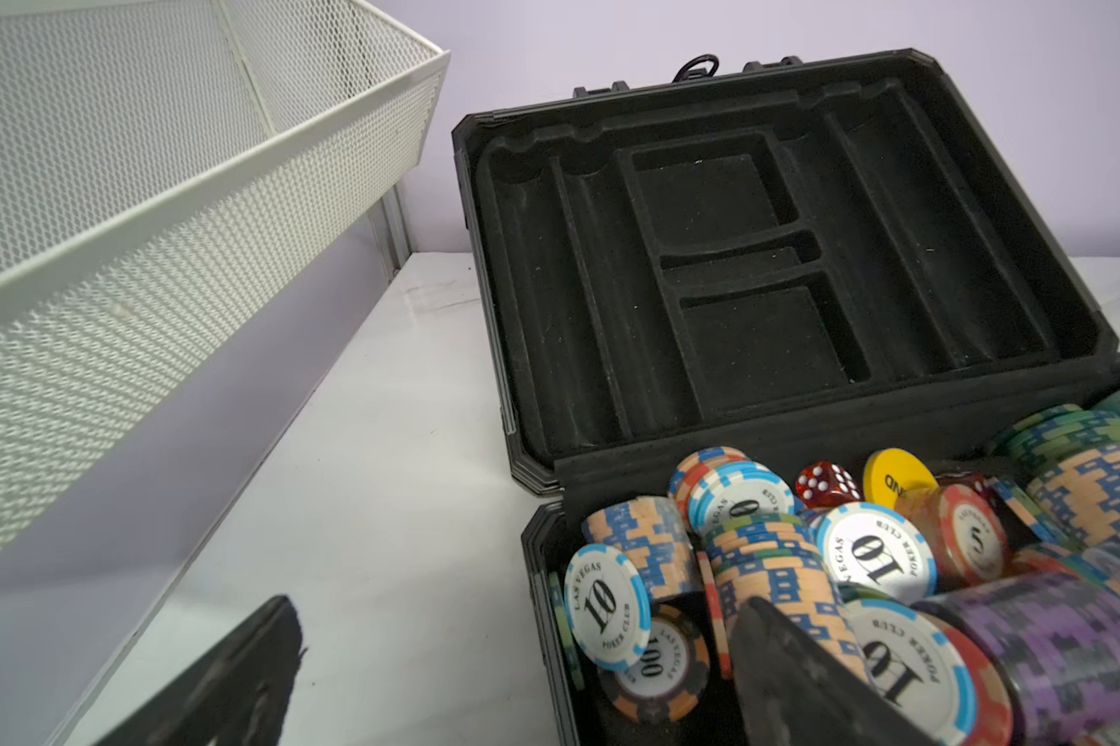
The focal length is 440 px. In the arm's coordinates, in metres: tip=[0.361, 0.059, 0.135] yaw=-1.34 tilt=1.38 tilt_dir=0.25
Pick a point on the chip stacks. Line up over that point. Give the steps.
Chip stacks: pixel (768, 563)
Going straight down, the gripper lands at: (550, 743)
Offset right in the image ≈ 0.081 m
Offset up in the image ≈ 0.039 m
Image right, in the arm's axes = (cos(yaw), sin(yaw)) = (cos(-1.34), sin(-1.34)) = (0.229, -0.973)
Image up, in the arm's axes = (-sin(yaw), cos(yaw)) = (0.973, 0.229)
Move = offset right × image right + offset up × image up = 0.081 × (0.229, -0.973) + 0.039 × (0.973, 0.229) = (0.056, -0.070) m
New position = tip + move = (0.361, 0.059) + (0.056, -0.070) = (0.417, -0.011) m
Distance to move = √(0.056² + (-0.070)²) = 0.090 m
Lined up to begin with (within 0.02 m)? 0.090 ≥ 0.02, so no
